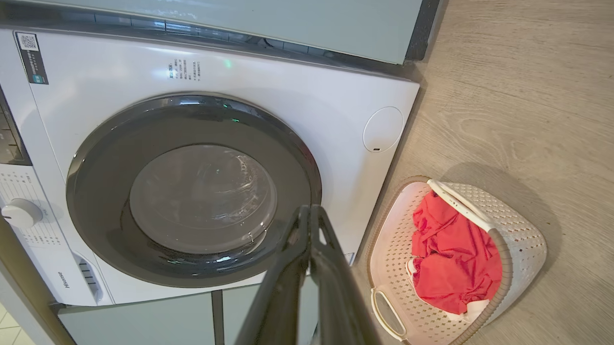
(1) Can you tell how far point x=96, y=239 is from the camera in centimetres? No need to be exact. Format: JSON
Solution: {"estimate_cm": 45}
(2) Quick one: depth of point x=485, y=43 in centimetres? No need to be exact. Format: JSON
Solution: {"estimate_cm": 44}
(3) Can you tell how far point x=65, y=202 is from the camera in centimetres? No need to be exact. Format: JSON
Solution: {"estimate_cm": 43}
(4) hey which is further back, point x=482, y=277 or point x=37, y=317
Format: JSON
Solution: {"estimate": "point x=37, y=317"}
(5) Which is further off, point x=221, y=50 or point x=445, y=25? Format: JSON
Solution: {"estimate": "point x=445, y=25"}
